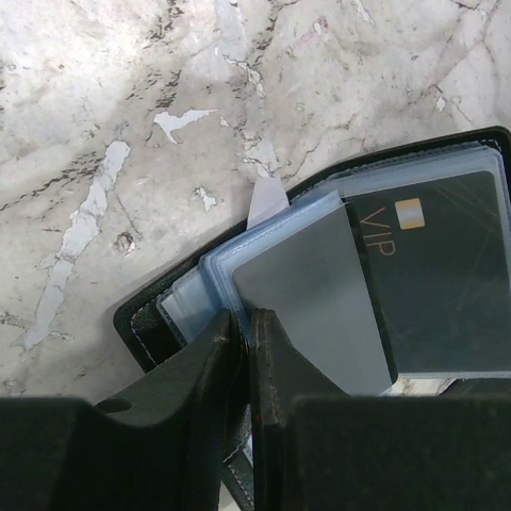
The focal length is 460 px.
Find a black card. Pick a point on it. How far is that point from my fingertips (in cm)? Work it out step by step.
Where the fingertips would meet: pixel (242, 319), depth ~ 14.9 cm
Black card: pixel (428, 223), depth ~ 15.5 cm
Forward = object depth - fingertip depth = 15.5 - 14.9 = 0.6 cm
Right of the fingertips ~ 6.2 cm
Down from the fingertips ~ -3.1 cm
Total distance = sqrt(forward**2 + right**2 + down**2) = sqrt(0.6**2 + 6.2**2 + (-3.1)**2) = 7.0 cm
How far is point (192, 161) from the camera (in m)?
0.145
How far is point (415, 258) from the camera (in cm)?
16.5
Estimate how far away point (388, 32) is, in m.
0.183
